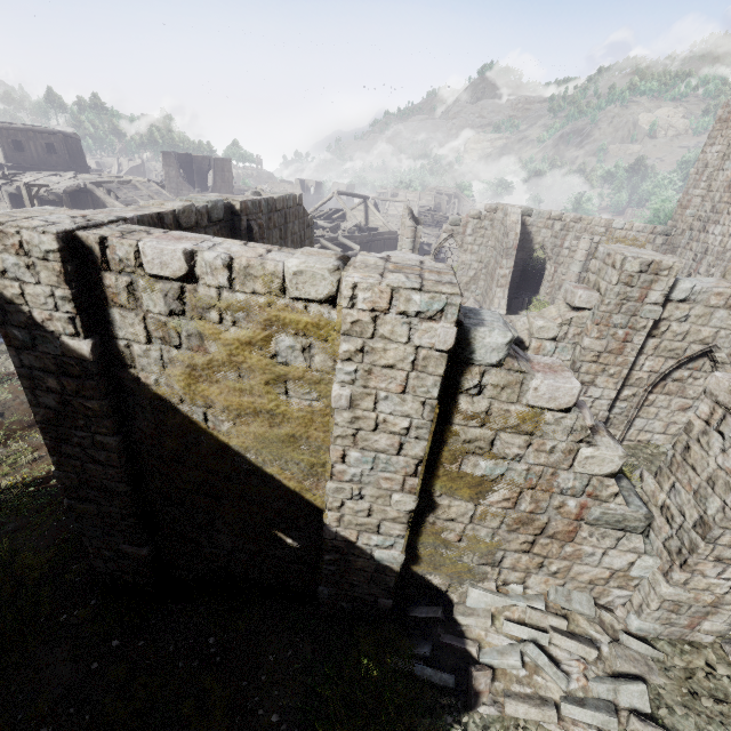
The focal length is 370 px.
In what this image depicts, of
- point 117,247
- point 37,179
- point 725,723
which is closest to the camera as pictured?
point 117,247

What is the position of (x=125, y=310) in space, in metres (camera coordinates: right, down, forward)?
(-3.21, -0.74, 4.88)

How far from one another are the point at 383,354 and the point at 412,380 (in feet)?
1.63

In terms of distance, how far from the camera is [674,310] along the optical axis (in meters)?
8.81

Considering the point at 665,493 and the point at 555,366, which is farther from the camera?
the point at 665,493

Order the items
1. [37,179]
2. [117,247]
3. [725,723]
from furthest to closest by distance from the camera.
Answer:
[37,179], [725,723], [117,247]

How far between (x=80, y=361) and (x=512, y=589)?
7.84 meters

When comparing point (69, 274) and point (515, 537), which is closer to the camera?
point (69, 274)

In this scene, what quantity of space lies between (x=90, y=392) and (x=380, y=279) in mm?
4514

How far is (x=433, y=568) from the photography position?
21.2ft

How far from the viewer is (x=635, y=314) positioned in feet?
28.3

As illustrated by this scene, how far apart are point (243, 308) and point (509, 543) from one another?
553cm

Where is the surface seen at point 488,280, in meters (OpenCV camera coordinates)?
(7.28, -5.05, 21.67)

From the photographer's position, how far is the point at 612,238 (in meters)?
20.9

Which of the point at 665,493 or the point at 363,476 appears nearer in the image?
the point at 363,476

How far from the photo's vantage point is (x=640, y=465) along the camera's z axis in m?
10.1

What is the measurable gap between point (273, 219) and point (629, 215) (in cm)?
7847

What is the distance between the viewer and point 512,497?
18.2ft

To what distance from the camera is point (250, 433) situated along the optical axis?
5.52 metres

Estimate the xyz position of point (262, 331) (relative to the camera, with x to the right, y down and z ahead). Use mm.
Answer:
(-1330, -434, 4703)

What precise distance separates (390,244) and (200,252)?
118 ft

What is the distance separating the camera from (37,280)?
14.9 ft

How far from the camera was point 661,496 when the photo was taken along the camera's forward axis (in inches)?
234
